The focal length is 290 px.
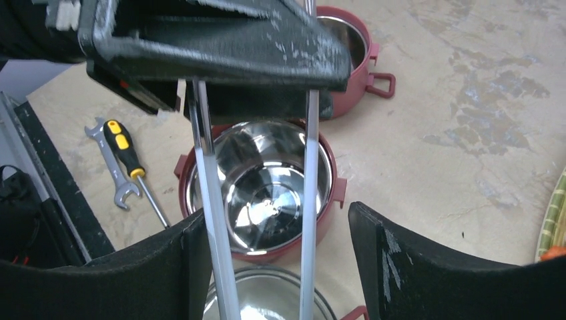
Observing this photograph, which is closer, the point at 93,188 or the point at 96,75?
the point at 96,75

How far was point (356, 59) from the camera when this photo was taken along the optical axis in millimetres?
384

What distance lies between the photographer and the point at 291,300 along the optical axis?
277mm

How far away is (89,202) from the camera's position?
382 millimetres

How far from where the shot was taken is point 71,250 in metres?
0.35

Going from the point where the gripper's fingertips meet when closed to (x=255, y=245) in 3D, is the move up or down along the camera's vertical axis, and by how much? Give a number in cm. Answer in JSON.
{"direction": "down", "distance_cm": 6.3}

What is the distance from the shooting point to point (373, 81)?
1.292 feet

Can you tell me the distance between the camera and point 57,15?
8.8cm

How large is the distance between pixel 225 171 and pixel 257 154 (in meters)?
0.04

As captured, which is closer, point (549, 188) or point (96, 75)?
point (96, 75)

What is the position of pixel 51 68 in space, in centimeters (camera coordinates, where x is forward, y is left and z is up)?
(50.8, 42.1, 17.0)

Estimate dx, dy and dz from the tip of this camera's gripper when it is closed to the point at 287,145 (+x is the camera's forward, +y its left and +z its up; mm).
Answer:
(157, -1, 46)

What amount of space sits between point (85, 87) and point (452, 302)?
0.59 metres

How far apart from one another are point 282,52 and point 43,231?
0.42 metres

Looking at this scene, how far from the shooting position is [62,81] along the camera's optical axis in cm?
49.8

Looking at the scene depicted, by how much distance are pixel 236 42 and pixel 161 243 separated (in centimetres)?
7.3

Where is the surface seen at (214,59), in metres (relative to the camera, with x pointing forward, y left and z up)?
(0.096, 0.024, 0.035)

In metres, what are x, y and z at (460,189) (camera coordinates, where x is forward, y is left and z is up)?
(0.322, -0.193, -0.028)

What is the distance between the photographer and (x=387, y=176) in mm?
341

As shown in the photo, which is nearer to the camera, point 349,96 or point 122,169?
point 349,96

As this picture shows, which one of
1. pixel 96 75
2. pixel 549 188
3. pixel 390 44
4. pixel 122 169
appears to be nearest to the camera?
pixel 96 75

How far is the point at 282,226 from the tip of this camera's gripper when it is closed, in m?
0.18

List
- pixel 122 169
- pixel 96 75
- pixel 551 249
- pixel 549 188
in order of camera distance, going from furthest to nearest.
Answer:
1. pixel 122 169
2. pixel 549 188
3. pixel 551 249
4. pixel 96 75

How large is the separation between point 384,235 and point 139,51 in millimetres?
100

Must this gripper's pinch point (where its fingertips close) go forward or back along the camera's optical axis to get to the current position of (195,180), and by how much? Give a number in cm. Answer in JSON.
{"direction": "forward", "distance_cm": 12.8}

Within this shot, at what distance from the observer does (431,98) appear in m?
0.38

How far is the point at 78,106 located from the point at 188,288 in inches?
19.46
